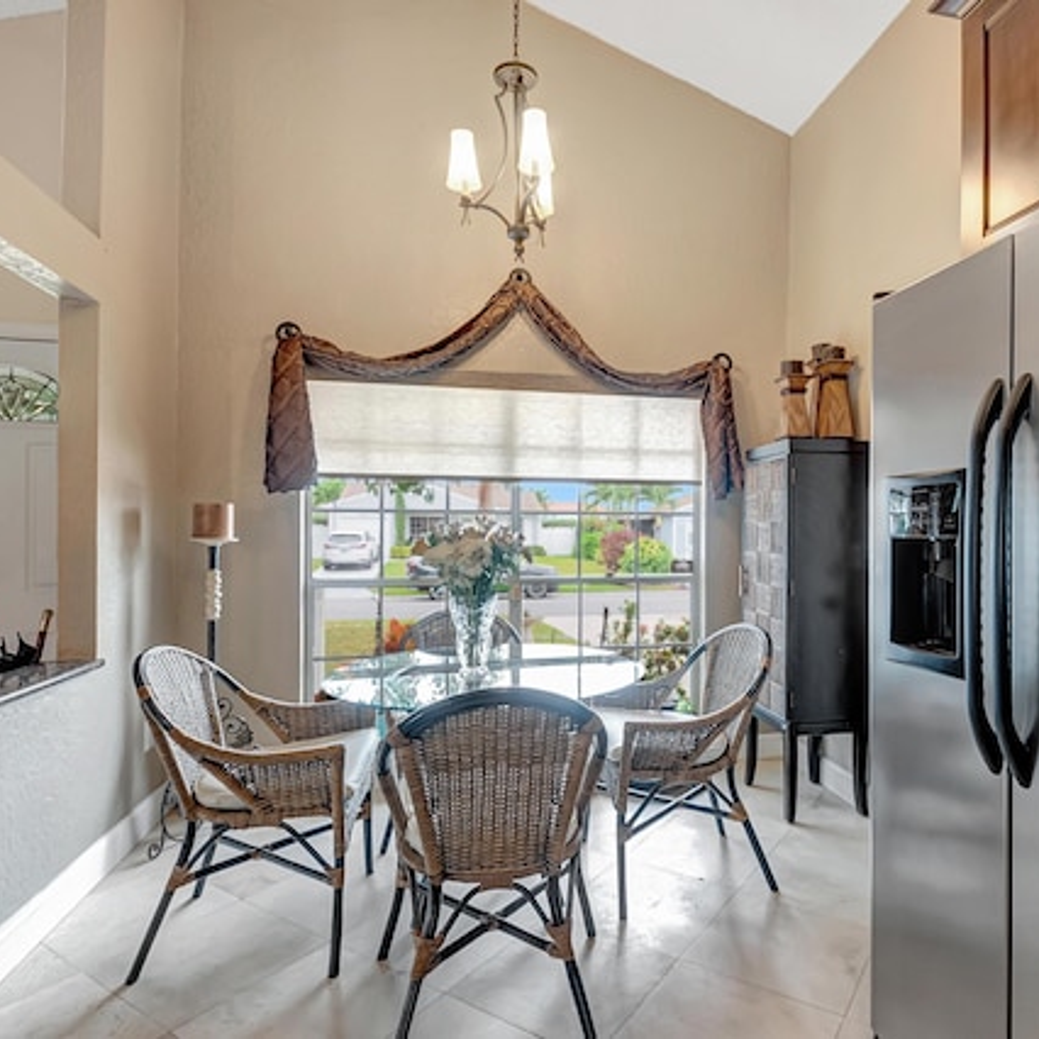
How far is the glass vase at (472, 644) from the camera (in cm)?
285.9
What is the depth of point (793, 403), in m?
3.740
